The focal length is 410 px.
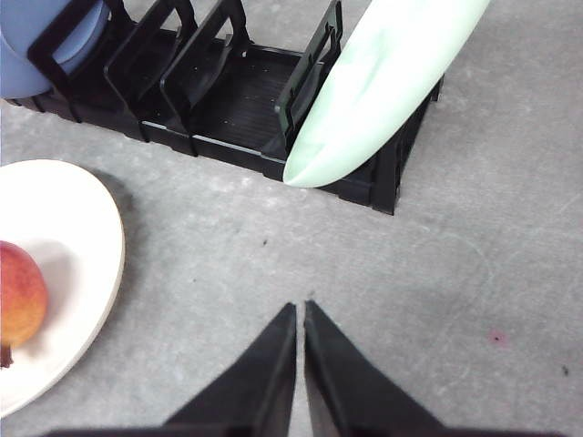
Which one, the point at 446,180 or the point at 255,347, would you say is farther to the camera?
the point at 446,180

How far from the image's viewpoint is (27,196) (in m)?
0.345

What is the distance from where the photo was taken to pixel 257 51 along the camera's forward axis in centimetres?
36.4

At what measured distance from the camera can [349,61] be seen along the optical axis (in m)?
0.315

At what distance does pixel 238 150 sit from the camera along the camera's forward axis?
12.36 inches

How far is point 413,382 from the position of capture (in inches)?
9.38

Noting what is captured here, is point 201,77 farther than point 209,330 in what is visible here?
Yes

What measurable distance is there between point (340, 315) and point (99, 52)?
13.36 inches

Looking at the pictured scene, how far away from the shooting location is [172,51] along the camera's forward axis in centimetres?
38.1

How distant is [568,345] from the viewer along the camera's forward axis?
0.233 metres

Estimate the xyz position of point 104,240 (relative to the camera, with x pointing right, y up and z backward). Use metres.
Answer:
(-0.149, -0.018, -0.317)

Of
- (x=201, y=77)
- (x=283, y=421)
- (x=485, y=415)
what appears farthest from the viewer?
(x=201, y=77)

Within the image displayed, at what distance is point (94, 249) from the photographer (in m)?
0.315

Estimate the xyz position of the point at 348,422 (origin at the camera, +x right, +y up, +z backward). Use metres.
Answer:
(0.008, -0.034, -0.068)

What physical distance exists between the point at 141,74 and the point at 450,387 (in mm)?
358

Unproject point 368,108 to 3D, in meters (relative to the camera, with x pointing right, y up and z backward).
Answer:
(0.028, 0.043, -0.164)

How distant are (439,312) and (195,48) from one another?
24.2 cm

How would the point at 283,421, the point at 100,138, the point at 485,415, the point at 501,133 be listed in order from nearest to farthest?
1. the point at 283,421
2. the point at 485,415
3. the point at 501,133
4. the point at 100,138

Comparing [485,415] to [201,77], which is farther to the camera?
[201,77]

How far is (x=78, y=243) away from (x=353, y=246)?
0.213 metres

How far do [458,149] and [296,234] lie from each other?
0.134 meters

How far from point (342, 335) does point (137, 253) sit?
0.247 meters

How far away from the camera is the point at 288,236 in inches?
11.63
